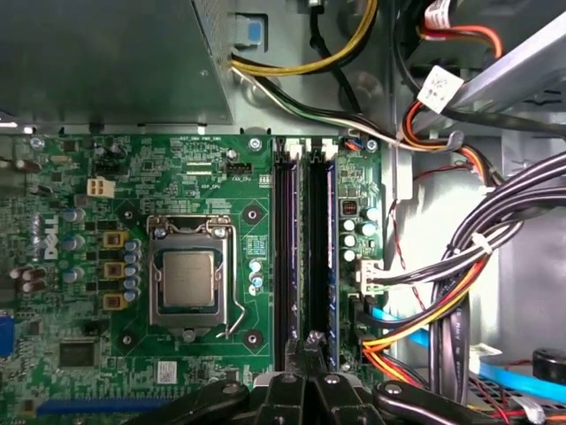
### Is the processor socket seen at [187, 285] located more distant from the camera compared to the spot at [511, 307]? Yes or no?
No

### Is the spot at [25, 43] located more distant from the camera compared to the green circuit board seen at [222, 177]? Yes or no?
No

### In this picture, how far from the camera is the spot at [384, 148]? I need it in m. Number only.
0.224

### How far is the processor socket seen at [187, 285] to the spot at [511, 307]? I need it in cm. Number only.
21.6

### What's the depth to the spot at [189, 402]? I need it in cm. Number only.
8.8

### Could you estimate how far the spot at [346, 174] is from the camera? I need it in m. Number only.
0.217

